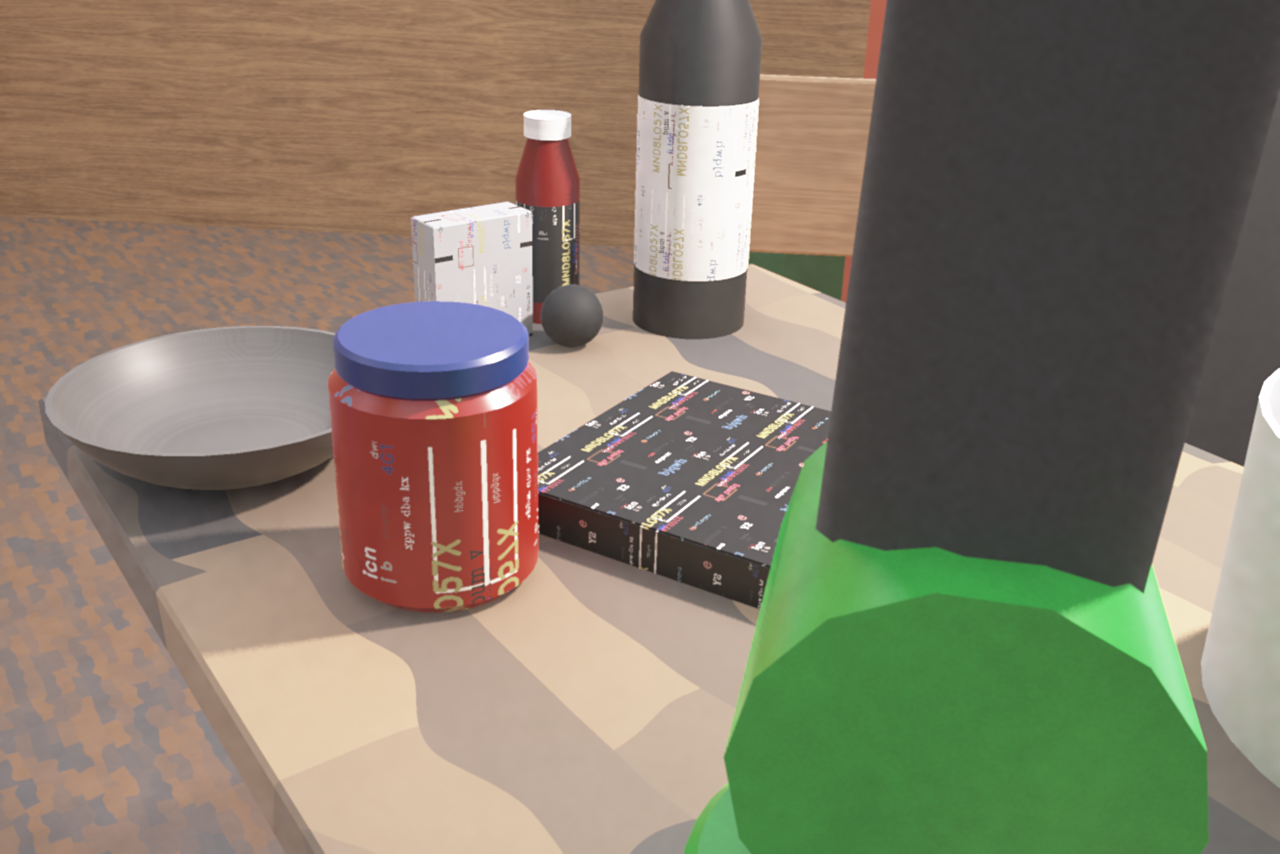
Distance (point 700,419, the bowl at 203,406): 27.1 cm
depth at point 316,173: 405.0 cm
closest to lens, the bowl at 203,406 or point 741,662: Point 741,662
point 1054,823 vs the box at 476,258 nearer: Point 1054,823
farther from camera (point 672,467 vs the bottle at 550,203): The bottle at 550,203
